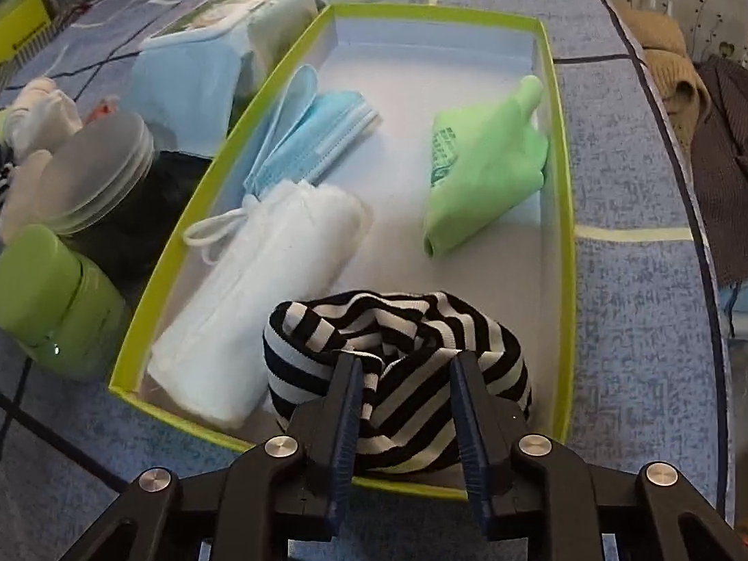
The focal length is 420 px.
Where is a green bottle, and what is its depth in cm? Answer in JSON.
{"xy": [55, 305], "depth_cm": 12.2}
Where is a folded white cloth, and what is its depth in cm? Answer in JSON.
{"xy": [267, 284], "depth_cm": 14.7}
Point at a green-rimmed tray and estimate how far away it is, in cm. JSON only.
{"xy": [564, 176], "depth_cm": 16.4}
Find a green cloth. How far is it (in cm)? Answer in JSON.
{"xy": [483, 161], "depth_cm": 17.5}
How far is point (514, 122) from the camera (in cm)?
17.9
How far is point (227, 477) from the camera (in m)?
0.068
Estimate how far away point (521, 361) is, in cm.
13.2
